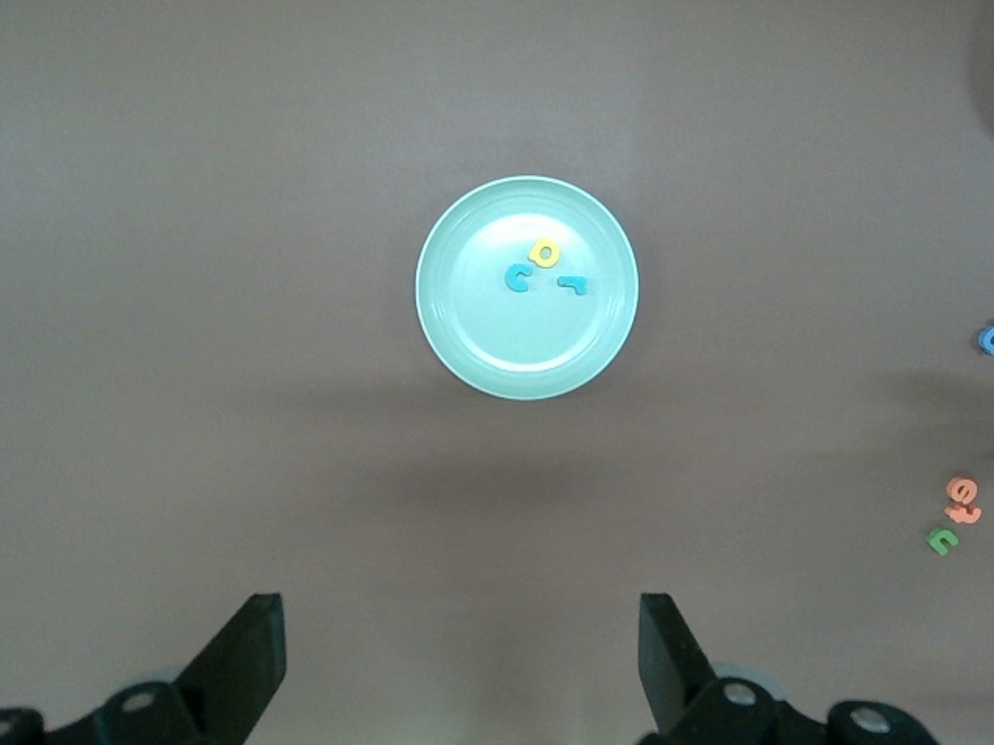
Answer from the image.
<question>How far apart are the jaw tips and the pale mint-green round plate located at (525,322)? A rough figure will do. Use a full sentence.</question>
<answer>The pale mint-green round plate sits 0.41 meters from the gripper's fingertips.</answer>
